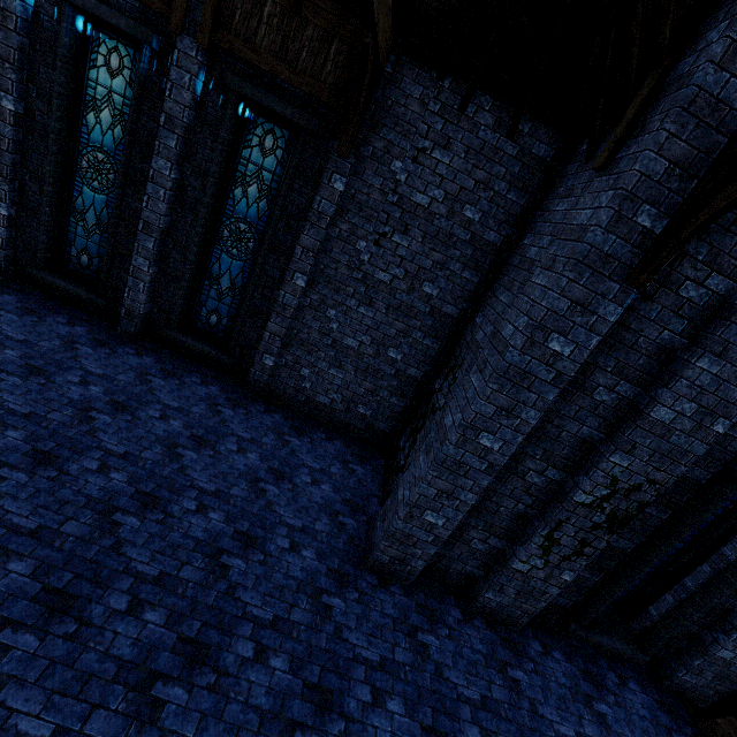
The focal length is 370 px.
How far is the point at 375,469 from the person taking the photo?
820 centimetres

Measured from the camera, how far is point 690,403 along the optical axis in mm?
4422

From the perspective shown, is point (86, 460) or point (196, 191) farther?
point (196, 191)

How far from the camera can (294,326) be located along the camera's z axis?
25.9 feet

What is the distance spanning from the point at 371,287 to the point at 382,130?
2.71 metres

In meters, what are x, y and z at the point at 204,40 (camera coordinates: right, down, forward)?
(-2.68, -5.35, 6.02)

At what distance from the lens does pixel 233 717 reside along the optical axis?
3.68m

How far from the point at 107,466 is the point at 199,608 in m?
2.51

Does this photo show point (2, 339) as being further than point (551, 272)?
Yes

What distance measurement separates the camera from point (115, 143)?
7211mm

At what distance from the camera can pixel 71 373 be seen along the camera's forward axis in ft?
21.7

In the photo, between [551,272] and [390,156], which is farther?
[390,156]

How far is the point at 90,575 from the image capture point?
13.7ft

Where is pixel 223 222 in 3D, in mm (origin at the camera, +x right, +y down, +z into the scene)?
(-2989, -3013, 7621)

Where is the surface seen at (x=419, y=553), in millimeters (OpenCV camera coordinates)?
(787, 2837, 5656)

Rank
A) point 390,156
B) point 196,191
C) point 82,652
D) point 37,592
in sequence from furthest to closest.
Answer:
1. point 196,191
2. point 390,156
3. point 37,592
4. point 82,652

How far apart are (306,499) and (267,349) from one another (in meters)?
3.32

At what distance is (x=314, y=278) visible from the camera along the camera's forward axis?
24.5ft

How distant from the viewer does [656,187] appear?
3609mm

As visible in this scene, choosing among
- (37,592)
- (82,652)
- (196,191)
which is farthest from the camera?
(196,191)

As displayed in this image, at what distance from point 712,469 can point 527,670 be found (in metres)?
3.98

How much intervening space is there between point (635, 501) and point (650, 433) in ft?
3.53

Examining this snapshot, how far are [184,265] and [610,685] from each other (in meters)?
10.9
